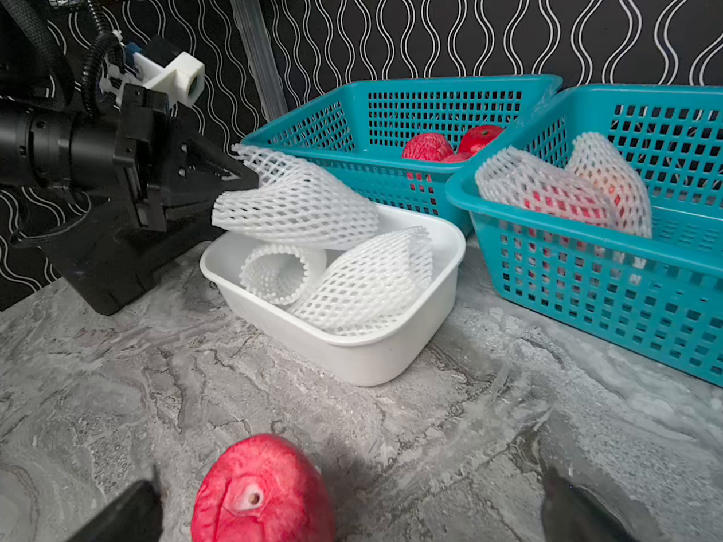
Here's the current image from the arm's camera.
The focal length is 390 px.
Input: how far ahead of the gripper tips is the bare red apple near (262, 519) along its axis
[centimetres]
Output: 5.6 centimetres
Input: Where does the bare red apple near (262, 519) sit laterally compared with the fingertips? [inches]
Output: Left: 1.8 inches
